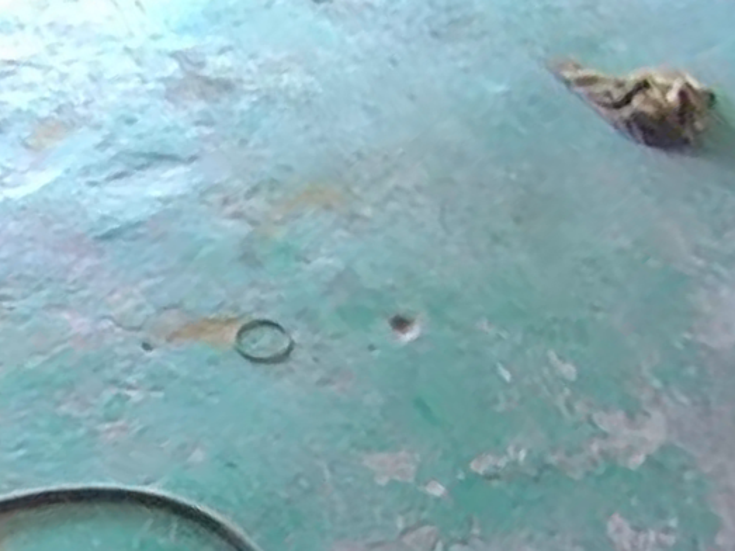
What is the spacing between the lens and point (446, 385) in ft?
4.151

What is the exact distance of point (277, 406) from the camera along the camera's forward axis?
48.61 inches

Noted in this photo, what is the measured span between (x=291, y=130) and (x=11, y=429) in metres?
0.779

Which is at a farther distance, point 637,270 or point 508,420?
point 637,270

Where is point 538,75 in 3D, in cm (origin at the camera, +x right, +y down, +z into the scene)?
(34.5, -40.3, 190.4)

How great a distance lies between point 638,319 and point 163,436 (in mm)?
693

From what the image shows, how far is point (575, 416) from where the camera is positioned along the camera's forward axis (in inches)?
49.60

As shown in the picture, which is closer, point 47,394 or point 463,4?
point 47,394

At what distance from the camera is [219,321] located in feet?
4.330

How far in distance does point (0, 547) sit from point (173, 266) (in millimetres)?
496

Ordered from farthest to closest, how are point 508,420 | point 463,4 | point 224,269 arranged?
1. point 463,4
2. point 224,269
3. point 508,420

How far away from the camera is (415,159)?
162.5 centimetres

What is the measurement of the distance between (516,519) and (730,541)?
25.8 cm

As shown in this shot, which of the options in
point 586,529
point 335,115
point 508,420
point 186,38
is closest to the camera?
point 586,529

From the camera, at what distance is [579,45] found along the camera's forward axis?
212.4 cm

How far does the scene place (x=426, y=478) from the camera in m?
1.173

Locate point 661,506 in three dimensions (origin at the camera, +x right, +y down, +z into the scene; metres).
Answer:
(0.360, 0.283, 1.162)

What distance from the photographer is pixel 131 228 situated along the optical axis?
146.0 centimetres

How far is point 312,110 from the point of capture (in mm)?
1757

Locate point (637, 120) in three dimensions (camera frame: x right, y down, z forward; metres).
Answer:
(0.499, -0.287, 1.755)

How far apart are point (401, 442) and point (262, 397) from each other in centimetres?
19.4

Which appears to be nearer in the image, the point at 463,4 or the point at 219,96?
the point at 219,96

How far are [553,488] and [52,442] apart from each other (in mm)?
617
